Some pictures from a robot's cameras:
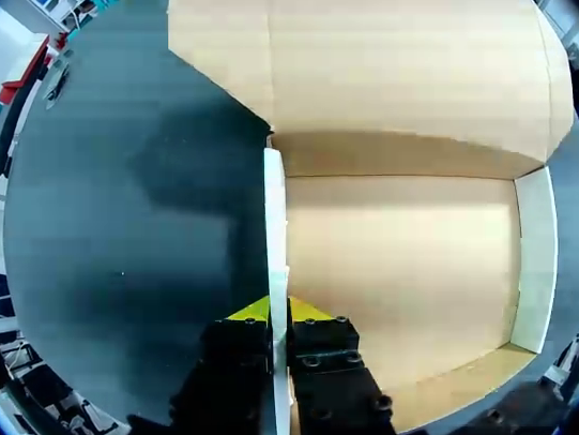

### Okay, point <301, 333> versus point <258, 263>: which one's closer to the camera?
point <301, 333>

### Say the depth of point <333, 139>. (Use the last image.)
0.089 m

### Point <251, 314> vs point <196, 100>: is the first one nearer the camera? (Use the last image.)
yes

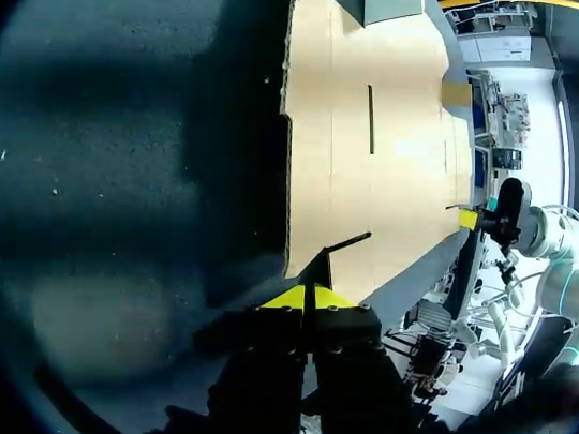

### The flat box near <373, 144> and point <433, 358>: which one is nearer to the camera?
the flat box near <373, 144>

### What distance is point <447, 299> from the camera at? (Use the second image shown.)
1.086 m

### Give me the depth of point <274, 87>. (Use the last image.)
0.079 m

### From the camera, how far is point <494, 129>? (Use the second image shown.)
2.556 m

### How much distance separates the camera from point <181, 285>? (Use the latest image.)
0.069 m

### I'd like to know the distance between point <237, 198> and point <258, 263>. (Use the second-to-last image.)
0.038 m

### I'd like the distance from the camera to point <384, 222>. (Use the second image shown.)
0.134 m

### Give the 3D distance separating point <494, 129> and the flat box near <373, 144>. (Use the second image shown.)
4.586 m

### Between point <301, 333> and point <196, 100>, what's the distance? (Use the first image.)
0.153 m

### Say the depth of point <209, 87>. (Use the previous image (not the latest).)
0.134 m

